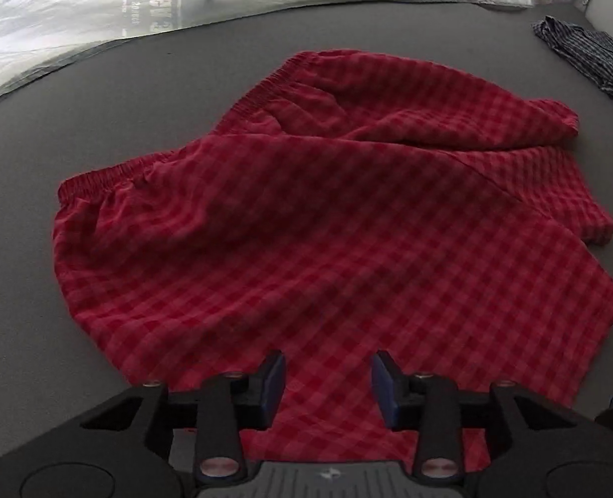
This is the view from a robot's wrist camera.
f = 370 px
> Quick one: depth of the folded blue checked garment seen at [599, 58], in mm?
About 448 mm
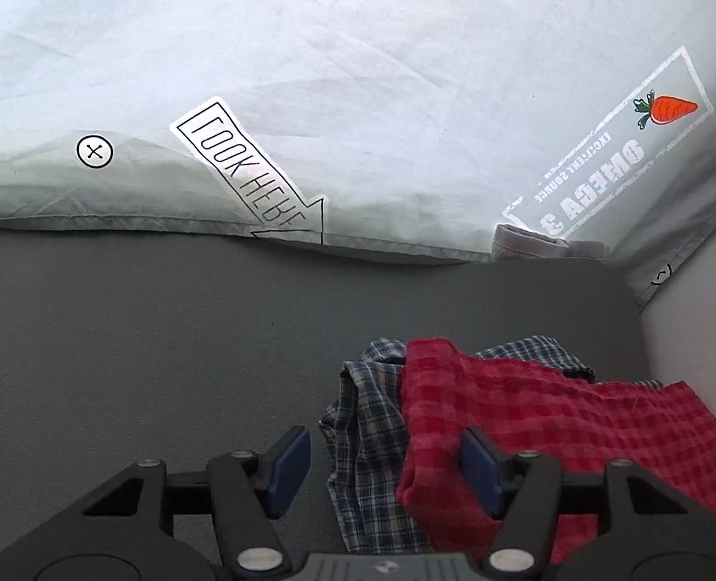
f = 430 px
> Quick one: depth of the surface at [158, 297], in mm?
About 276 mm
